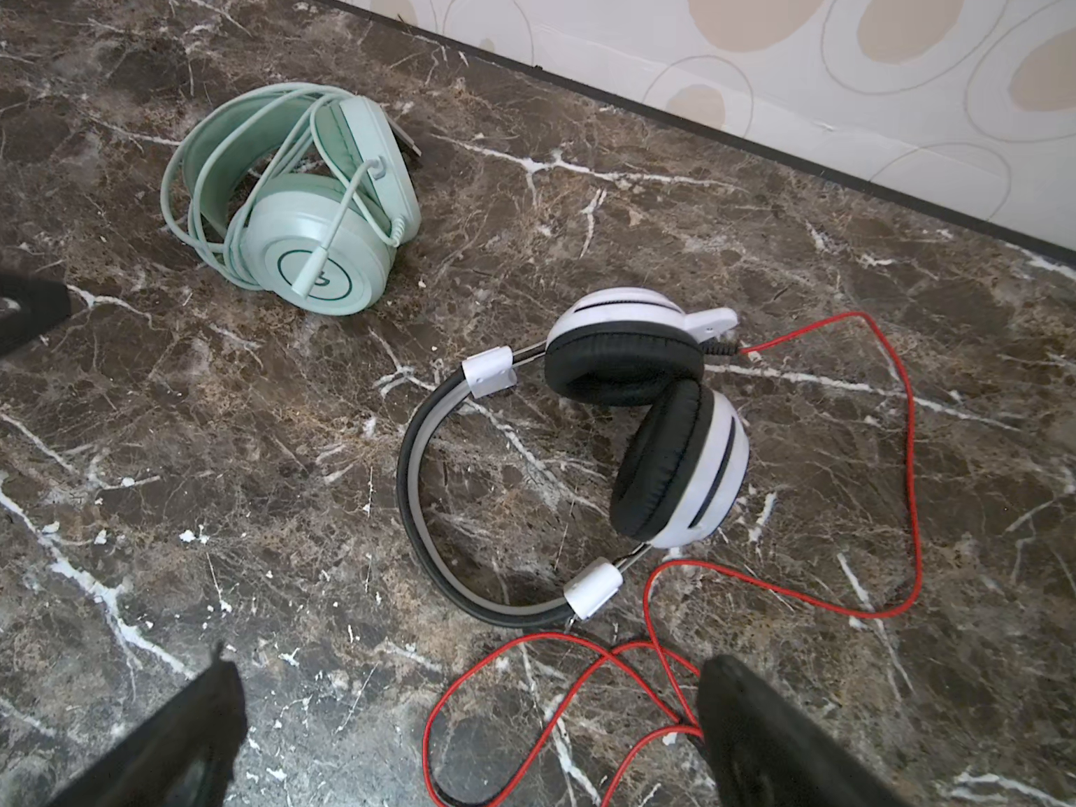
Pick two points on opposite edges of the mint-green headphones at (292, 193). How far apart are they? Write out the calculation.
Actual size ≈ 14.9 cm
Opposite edges: (261, 288), (329, 87)
Apparent size = √((329 − 261)² + (288 − 87)²) = 212 px
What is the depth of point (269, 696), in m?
0.307
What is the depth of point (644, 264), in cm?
39.7
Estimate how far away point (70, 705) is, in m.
0.308
